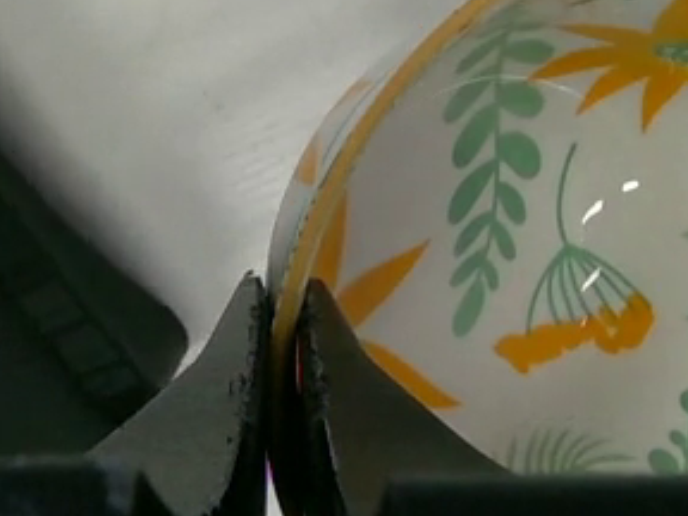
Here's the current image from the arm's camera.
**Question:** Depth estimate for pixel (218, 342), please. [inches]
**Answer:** About 5 in.

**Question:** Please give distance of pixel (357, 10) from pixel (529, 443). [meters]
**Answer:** They're about 0.14 m apart.

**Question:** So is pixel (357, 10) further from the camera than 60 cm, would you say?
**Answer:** no

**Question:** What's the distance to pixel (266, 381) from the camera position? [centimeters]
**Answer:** 10 cm.

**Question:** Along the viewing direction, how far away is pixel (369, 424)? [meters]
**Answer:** Pixel (369, 424) sits about 0.09 m away.

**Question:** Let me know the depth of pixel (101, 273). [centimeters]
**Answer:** Pixel (101, 273) sits about 30 cm away.

